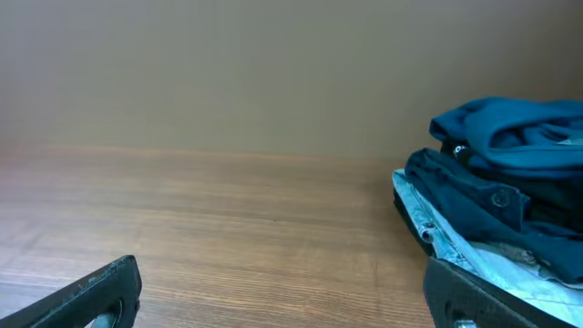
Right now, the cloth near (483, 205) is 28.1 centimetres from the gripper tips.
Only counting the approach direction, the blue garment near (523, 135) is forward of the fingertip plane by 23.5 centimetres.
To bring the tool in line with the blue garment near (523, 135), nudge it right.
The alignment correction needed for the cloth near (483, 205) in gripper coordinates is 19.5 centimetres to the right and 9.1 centimetres down.
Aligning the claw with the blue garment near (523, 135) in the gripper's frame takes 25.6 centimetres to the right and 3.4 centimetres down.
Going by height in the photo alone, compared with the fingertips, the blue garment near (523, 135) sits higher.
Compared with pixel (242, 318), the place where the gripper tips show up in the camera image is higher.
